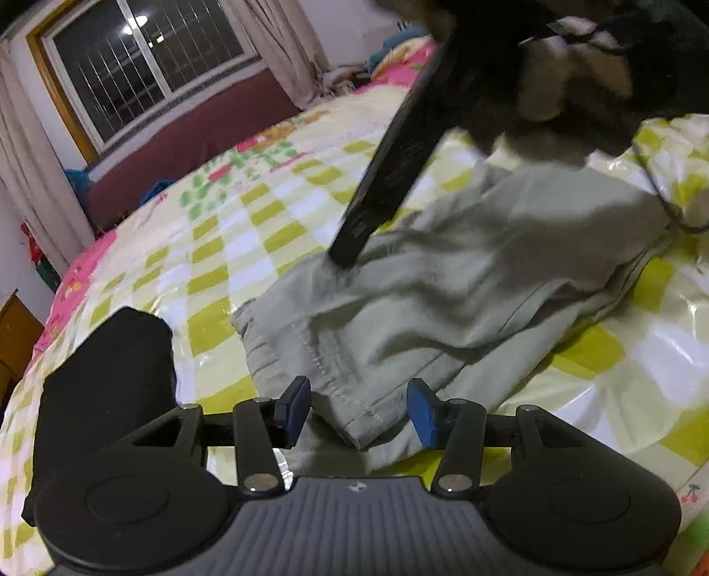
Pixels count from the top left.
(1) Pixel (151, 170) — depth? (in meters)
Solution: 1.695m.
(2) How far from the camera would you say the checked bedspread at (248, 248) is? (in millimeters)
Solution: 403mm.
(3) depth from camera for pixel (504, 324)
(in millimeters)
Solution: 173mm.
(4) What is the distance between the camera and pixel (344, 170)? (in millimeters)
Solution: 487mm.
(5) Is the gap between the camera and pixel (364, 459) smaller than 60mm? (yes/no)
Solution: No.
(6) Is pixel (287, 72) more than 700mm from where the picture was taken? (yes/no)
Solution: Yes.
